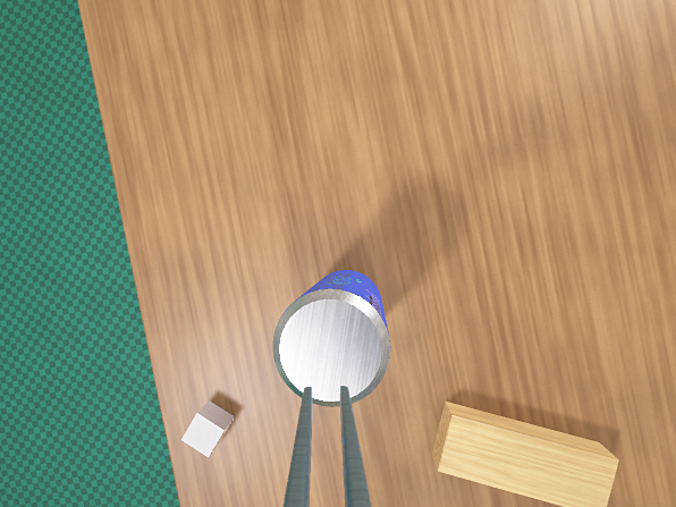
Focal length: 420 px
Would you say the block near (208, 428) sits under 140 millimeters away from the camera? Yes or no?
no

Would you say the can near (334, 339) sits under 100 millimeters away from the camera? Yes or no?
no

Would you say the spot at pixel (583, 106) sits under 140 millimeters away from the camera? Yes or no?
no

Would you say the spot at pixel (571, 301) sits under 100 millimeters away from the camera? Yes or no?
no

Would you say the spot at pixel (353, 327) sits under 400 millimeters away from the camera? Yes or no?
yes

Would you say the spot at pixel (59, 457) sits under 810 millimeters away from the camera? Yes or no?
no

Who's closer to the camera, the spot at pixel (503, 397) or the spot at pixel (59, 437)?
the spot at pixel (503, 397)

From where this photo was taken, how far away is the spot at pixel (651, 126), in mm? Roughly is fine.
~300 millimeters

